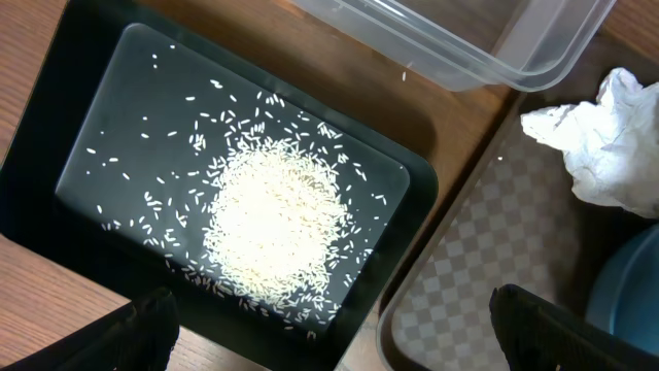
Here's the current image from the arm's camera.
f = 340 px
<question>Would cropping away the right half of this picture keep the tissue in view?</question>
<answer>no</answer>
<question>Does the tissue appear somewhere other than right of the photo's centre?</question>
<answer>no</answer>
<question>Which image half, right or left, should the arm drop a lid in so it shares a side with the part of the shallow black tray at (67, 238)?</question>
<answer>left</answer>
